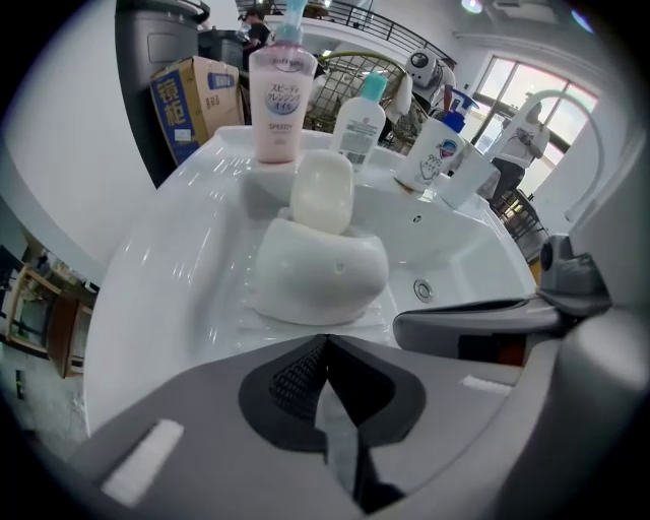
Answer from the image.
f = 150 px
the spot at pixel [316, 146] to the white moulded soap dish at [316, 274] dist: 22.3 cm
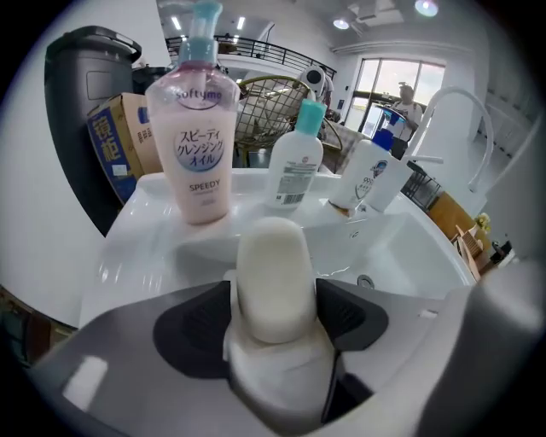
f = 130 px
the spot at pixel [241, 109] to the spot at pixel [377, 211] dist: 53.1 cm
